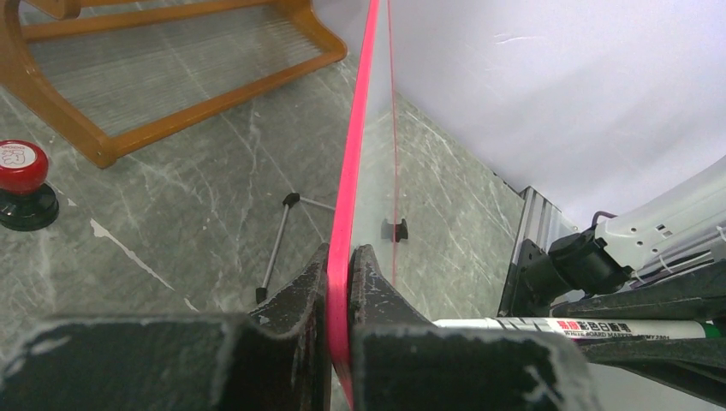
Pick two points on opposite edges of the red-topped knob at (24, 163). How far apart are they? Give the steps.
Physical size: about 4.0 cm
Edges: (24, 141), (24, 194)
Size in the image = 194 - 141 = 53 px
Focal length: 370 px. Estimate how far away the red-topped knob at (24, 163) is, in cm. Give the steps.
Depth = focal length * physical size / size in the image = 370 * 4.0 / 53 = 27.9 cm
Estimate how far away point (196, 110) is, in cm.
45.1
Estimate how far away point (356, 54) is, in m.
0.78
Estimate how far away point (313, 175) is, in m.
0.51
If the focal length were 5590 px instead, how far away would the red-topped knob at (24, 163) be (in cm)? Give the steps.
Depth = focal length * physical size / size in the image = 5590 * 4.0 / 53 = 421.9 cm
